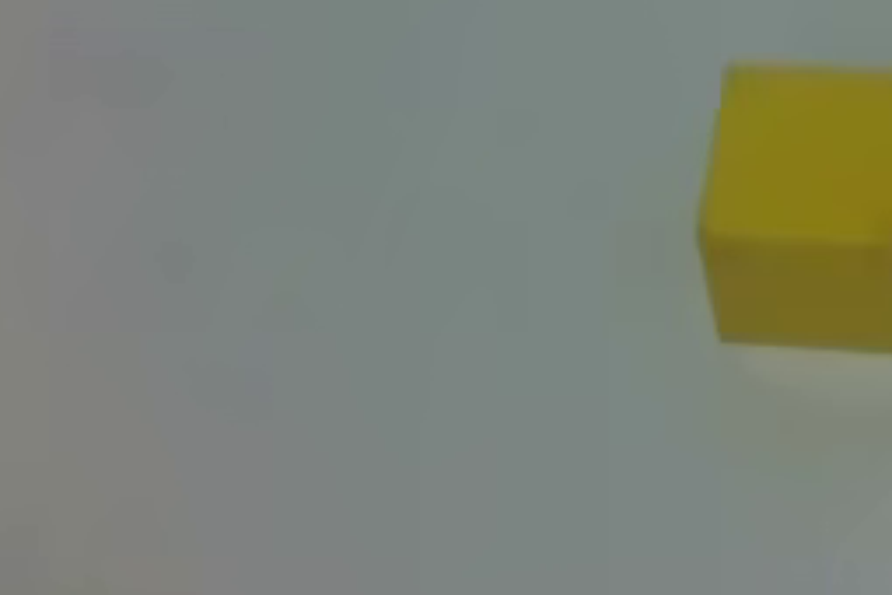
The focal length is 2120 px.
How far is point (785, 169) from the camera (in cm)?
39.3
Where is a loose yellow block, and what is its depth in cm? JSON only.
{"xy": [816, 211], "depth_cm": 38.7}
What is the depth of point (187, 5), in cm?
48.2
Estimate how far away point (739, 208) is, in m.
0.39
